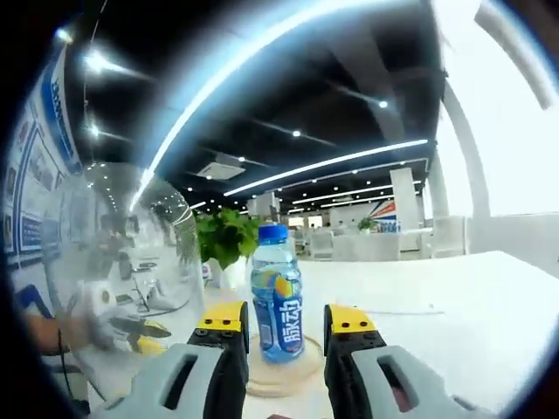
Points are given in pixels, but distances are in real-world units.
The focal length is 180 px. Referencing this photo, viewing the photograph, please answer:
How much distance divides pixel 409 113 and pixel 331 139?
163.2cm

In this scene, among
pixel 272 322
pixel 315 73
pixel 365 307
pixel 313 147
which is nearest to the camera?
pixel 272 322

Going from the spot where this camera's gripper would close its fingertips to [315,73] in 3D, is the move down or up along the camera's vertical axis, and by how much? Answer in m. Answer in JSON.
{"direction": "up", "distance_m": 1.910}

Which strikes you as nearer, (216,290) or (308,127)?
(216,290)

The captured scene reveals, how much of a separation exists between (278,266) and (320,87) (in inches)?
106.71

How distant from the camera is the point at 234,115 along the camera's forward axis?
2.598 m

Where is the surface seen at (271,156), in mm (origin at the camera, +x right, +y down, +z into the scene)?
(-333, -1256, 3845)

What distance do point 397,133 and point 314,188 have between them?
2.879 m

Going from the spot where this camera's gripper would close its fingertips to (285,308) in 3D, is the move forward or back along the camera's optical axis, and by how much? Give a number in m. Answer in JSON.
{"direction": "forward", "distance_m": 0.086}

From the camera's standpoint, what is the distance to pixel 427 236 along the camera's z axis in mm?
2083

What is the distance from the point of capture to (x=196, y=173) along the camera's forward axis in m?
4.137

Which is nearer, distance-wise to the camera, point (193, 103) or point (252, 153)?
point (193, 103)

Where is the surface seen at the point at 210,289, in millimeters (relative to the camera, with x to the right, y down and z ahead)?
(-304, 295, 650)

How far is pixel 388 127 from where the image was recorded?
2.841m

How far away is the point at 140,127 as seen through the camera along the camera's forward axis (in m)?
2.151

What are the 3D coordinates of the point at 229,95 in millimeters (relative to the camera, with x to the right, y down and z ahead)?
(-821, -1710, 2160)

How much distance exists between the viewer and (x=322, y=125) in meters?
2.947

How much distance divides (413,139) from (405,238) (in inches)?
85.42

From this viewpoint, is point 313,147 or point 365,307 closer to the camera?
point 365,307

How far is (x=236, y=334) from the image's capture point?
0.068 metres

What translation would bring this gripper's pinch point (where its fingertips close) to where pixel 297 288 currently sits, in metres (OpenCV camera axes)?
(0.002, 0.040, 0.099)

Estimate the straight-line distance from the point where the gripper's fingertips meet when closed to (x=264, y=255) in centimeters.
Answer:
11.2

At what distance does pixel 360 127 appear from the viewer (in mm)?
2918

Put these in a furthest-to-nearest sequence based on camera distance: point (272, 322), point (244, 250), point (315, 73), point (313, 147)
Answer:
point (313, 147)
point (315, 73)
point (244, 250)
point (272, 322)

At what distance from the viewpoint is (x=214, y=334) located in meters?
0.066

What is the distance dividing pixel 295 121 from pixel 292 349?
10.494 ft

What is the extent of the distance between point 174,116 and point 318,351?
317.7 cm
